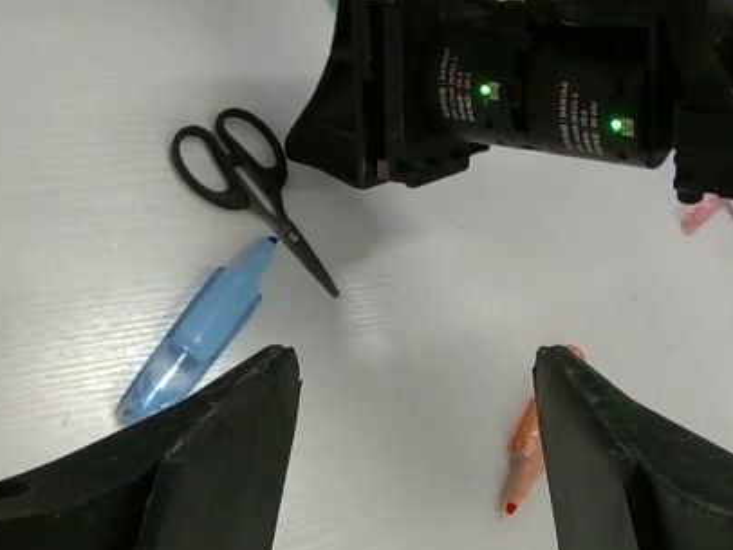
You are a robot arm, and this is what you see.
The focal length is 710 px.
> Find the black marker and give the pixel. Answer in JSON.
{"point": null}
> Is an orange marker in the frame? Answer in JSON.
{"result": true}
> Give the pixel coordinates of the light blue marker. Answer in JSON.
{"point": [203, 332]}
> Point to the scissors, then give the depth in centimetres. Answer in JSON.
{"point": [269, 201], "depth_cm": 38.3}
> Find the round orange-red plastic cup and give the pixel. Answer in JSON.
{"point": null}
